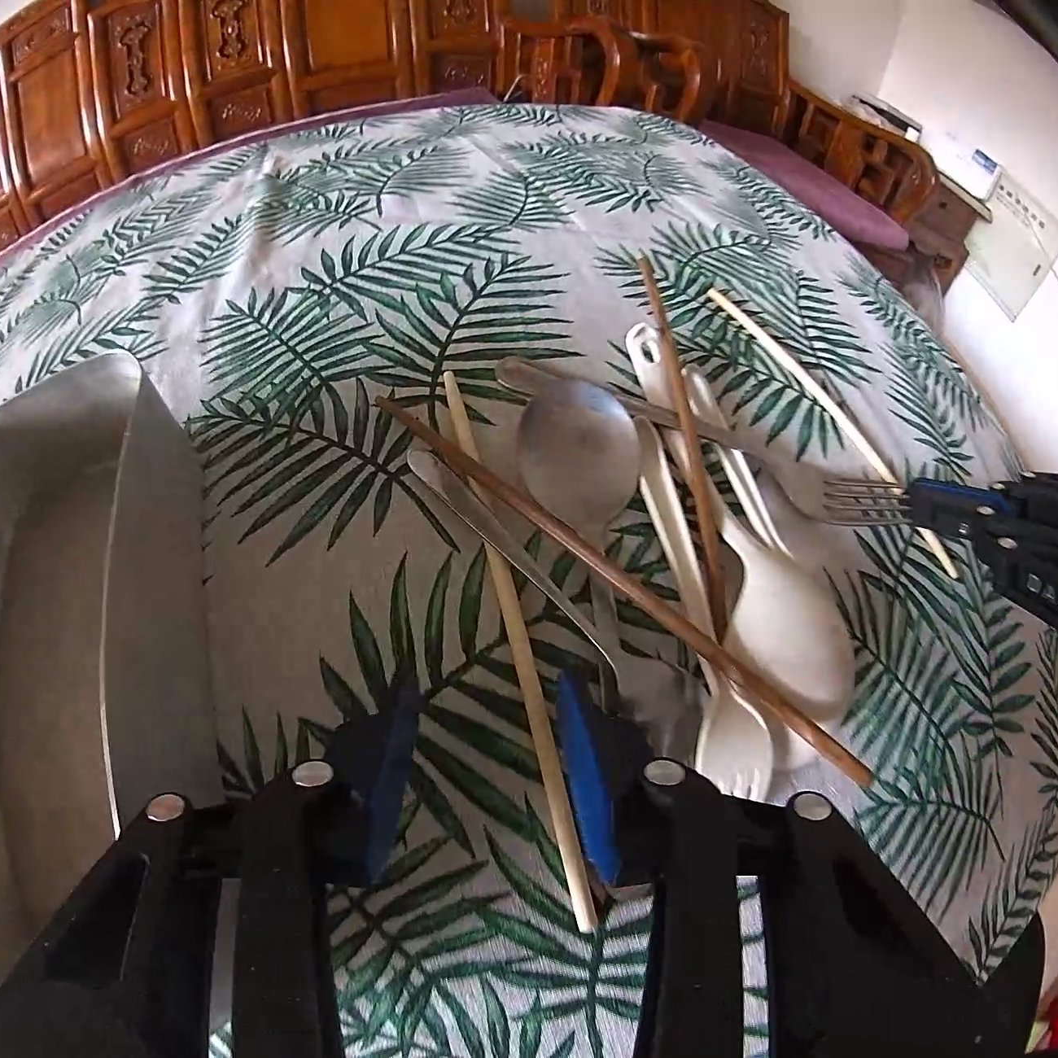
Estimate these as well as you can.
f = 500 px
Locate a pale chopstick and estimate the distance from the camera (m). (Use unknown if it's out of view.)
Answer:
column 523, row 652, 0.143 m
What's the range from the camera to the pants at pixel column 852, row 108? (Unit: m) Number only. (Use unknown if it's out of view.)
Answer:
unknown
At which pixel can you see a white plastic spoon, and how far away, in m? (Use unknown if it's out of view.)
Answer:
column 784, row 619, 0.126 m
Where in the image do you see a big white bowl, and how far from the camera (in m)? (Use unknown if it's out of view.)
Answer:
unknown
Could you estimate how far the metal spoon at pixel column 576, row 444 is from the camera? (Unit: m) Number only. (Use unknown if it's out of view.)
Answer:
0.166
